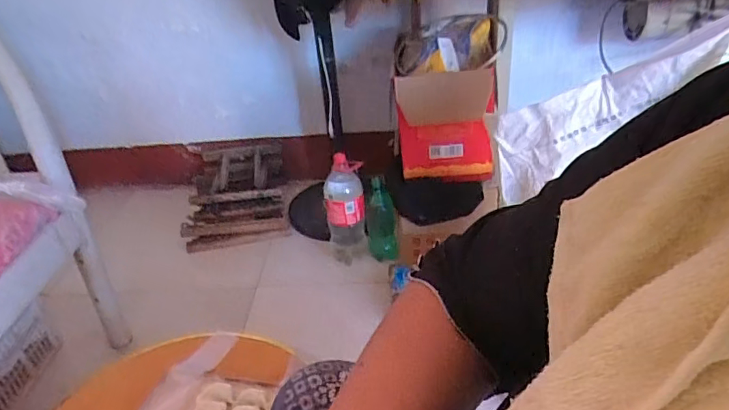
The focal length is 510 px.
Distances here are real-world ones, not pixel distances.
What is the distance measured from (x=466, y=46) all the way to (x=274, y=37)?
62.3 cm

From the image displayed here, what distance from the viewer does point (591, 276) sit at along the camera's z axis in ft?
0.773

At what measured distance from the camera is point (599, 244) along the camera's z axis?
0.241 meters

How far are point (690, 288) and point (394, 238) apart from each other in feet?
4.068

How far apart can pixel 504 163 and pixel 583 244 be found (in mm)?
612

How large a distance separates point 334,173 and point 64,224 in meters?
0.634

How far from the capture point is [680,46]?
0.695 metres

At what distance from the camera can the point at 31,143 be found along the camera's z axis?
38.66 inches

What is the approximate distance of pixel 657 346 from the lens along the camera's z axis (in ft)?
0.616

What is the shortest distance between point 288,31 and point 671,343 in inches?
58.41

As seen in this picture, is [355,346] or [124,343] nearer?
[124,343]

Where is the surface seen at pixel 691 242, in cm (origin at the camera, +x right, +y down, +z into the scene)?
(13.6, 1.5, 21.2)

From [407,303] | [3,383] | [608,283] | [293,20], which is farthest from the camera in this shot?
[293,20]

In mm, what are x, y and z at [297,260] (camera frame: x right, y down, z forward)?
(-195, 160, 1483)

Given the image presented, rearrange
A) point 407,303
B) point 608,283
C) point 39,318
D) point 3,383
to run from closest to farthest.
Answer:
point 608,283
point 407,303
point 3,383
point 39,318

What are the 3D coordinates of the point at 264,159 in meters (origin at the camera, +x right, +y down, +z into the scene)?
(-0.375, -0.170, 1.915)

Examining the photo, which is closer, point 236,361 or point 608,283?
point 608,283

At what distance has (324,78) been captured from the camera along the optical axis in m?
1.504

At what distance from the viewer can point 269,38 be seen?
1.616m

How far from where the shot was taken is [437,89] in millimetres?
1178

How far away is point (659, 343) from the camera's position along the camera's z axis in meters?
0.187

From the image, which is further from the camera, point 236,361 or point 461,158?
point 461,158

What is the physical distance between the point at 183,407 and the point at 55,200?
455 millimetres
